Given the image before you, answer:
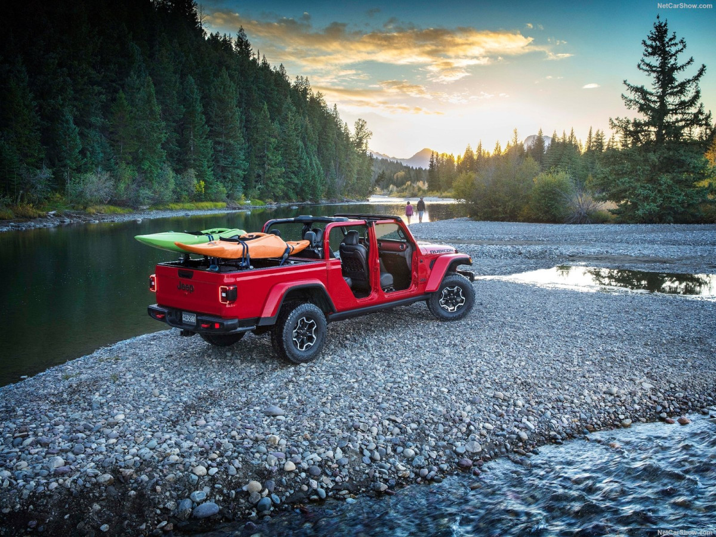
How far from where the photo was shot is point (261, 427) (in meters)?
5.52

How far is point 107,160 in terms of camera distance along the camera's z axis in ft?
162

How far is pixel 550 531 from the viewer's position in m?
4.09

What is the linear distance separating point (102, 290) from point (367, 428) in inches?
493

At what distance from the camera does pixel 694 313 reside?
10.5 m

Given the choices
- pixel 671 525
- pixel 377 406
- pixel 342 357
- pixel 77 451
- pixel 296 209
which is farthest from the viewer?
pixel 296 209

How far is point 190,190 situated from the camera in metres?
59.1

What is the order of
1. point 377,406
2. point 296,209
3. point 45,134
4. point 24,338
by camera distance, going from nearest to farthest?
point 377,406, point 24,338, point 45,134, point 296,209

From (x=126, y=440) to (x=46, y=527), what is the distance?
127 centimetres

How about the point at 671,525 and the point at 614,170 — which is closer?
the point at 671,525

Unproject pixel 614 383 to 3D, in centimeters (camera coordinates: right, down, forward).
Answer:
(352, 158, 670)

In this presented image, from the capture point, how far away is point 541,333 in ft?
29.7

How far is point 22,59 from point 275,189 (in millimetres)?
39543

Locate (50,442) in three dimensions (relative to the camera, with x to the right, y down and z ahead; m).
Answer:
(-3.24, 1.83, 5.14)

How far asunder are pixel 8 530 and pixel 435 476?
12.1 feet

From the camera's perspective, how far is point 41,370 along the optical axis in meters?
8.30

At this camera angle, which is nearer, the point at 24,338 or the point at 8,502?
the point at 8,502

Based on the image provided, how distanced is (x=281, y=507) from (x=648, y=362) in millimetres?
6043

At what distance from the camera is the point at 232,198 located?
69.1m

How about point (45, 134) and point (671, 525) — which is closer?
point (671, 525)

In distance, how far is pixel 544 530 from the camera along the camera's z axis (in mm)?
4109

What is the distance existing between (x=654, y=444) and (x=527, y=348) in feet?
9.61

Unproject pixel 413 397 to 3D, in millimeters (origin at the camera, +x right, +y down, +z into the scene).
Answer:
(718, 1662, 6285)
